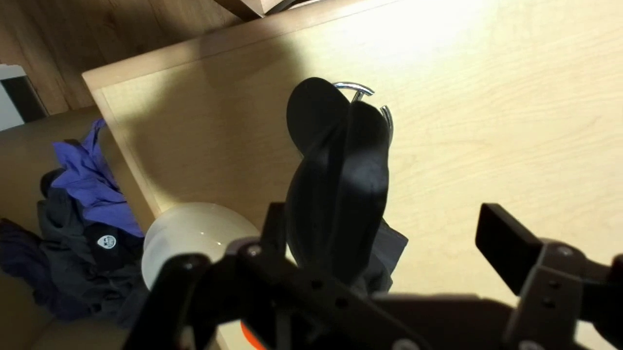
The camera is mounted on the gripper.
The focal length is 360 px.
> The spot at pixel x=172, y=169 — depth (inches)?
approx. 20.4 in
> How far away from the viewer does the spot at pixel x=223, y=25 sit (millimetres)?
approx. 1162 mm
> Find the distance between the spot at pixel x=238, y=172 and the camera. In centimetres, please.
approx. 51.4 cm
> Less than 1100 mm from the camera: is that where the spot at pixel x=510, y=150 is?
yes
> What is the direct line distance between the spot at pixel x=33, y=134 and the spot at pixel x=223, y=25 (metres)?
approx. 0.623 m
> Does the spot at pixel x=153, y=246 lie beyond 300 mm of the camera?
yes
